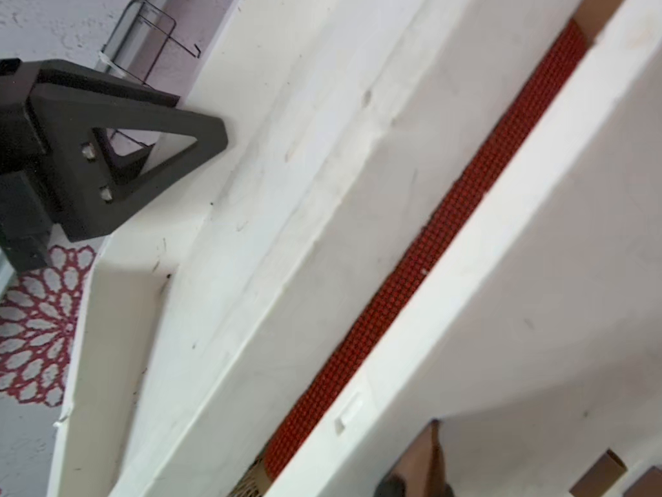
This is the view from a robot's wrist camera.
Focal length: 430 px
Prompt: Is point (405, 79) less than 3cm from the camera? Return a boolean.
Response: false

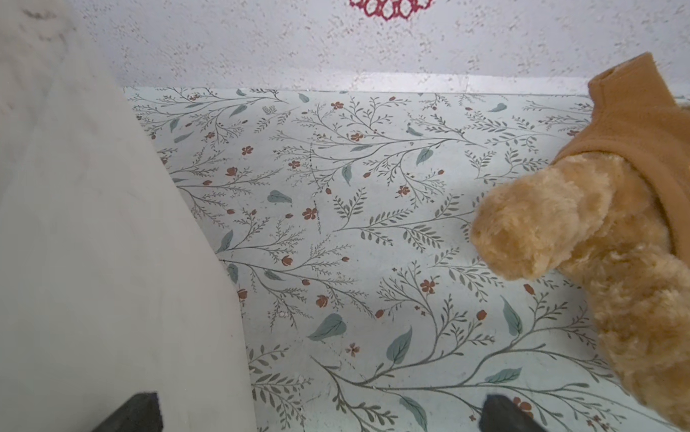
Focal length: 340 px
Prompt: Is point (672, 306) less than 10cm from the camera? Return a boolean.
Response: false

